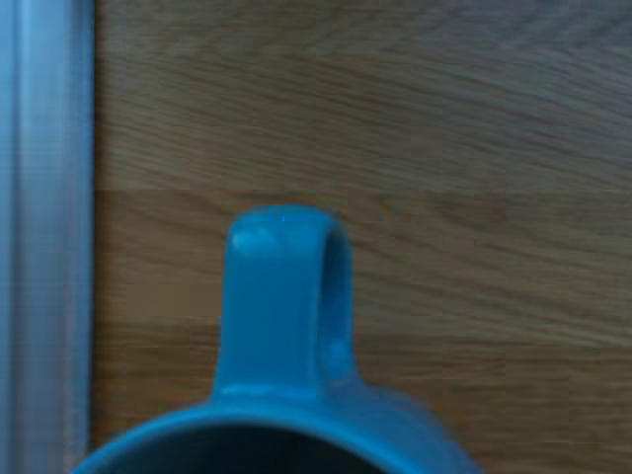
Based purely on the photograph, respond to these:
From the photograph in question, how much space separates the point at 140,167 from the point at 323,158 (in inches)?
2.68

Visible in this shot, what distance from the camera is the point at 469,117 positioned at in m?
0.20

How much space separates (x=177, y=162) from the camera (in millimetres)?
218

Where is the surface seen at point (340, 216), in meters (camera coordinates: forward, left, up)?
(0.210, -0.006, 0.008)

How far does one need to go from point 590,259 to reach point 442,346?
5.7cm

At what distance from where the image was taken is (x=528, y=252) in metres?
0.20

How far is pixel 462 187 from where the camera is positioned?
205mm

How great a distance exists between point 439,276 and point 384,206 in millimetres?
31

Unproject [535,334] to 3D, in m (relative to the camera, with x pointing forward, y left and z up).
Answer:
(0.201, -0.071, -0.032)

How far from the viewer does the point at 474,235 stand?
20.4 cm

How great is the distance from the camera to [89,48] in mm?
220

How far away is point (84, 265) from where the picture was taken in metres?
0.22

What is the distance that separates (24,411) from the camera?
0.21 metres

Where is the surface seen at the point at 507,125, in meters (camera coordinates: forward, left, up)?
(0.203, -0.062, 0.039)

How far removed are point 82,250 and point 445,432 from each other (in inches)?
5.65

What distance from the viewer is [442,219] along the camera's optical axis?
0.675 ft

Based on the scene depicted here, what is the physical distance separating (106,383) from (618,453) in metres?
0.18

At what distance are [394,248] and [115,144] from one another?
0.11 meters
